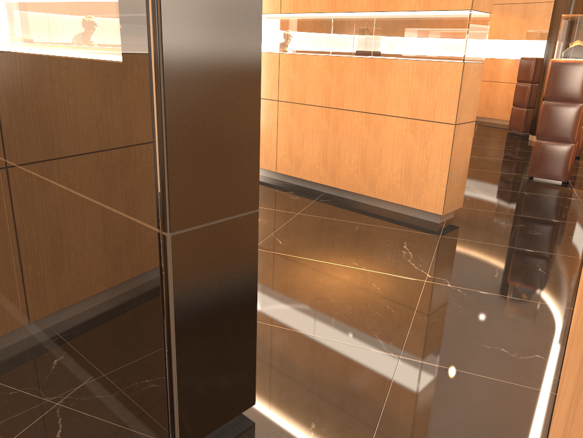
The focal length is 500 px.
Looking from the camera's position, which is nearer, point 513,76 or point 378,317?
point 378,317

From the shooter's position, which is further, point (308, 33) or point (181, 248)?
point (308, 33)

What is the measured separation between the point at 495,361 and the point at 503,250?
1.72 metres

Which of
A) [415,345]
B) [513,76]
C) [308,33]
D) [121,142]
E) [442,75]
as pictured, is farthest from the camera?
[513,76]

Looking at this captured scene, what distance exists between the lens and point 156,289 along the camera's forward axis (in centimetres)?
166

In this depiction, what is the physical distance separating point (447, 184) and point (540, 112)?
2675 mm

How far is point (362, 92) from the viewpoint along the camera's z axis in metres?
4.94

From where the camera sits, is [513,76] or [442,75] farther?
[513,76]

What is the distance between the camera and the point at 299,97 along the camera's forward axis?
551cm

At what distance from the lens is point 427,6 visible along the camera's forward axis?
4319 mm

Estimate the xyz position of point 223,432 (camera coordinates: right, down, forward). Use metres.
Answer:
(-0.28, 0.88, 2.09)

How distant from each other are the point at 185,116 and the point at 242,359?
1.01 meters

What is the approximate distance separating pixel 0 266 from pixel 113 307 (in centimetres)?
39

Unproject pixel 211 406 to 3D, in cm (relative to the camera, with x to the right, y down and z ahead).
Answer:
(-31, 73, 197)

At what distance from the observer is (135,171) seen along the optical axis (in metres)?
1.48

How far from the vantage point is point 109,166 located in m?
1.40

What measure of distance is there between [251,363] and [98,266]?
0.88m

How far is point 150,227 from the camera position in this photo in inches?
62.1

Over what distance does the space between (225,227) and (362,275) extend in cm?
198

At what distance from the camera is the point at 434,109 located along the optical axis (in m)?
4.48

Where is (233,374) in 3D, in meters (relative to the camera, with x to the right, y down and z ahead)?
(-0.23, 0.62, 2.02)

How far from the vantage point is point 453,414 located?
7.35 ft

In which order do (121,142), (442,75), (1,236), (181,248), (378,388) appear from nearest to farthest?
(1,236)
(121,142)
(181,248)
(378,388)
(442,75)
